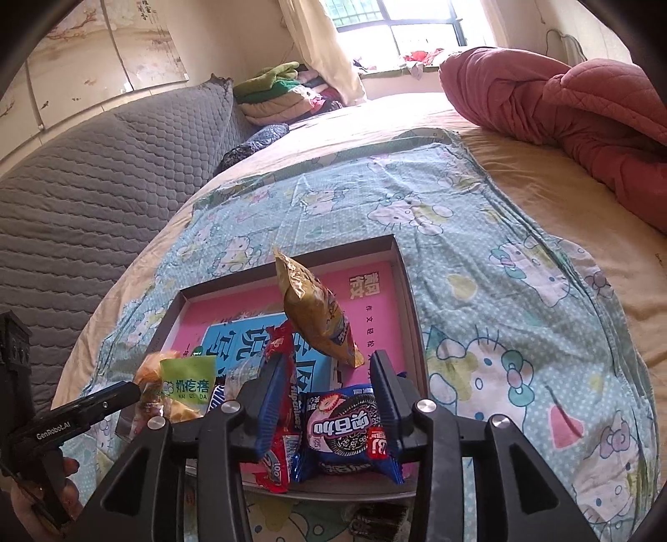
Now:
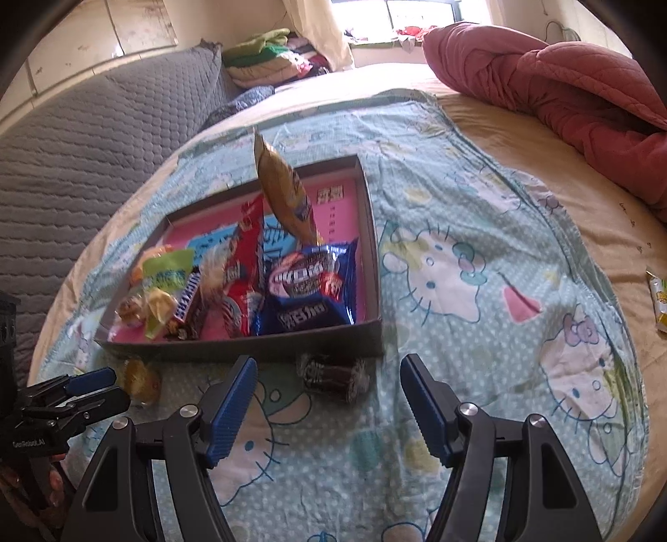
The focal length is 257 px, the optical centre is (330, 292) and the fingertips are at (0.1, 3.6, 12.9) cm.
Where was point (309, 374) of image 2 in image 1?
[355, 527]
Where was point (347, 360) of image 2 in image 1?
[393, 512]
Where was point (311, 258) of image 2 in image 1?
[353, 404]
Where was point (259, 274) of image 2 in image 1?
[295, 415]
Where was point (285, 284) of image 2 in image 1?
[326, 437]
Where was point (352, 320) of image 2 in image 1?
[399, 476]
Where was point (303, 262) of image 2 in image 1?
[345, 408]
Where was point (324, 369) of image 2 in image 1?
[370, 524]
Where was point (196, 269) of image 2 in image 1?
[220, 382]
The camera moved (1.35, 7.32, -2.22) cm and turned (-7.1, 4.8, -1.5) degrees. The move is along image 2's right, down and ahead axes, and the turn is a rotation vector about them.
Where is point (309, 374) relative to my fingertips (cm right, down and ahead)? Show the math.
Match in image 1: (355, 527)
Lens distortion: too large to triangulate
Depth by eye ≈ 13.6 cm
Right of the camera ≈ -1.2 cm
Down from the camera ≈ 4.5 cm
Offset = (right, down, depth) - fingertips = (-1.2, 4.5, 13.6) - (0.1, 3.6, 12.9) = (-1.3, 0.9, 0.7) cm
Between the fingers? maybe
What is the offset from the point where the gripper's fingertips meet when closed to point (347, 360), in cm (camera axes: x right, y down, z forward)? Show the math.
Match in image 1: (393, 512)
Lens distortion: too large to triangulate
Depth by eye ≈ 13.9 cm
Right of the camera = (x - centre x) × depth / focal length = (347 - 330) × 13.9 / 257 = 0.9 cm
Down from the camera = (y - centre y) × depth / focal length = (360 - 292) × 13.9 / 257 = 3.7 cm
Offset = (right, down, depth) - fingertips = (0.9, 3.7, 13.9) - (0.1, 3.6, 12.9) = (0.8, 0.1, 1.0) cm
Between the fingers? maybe
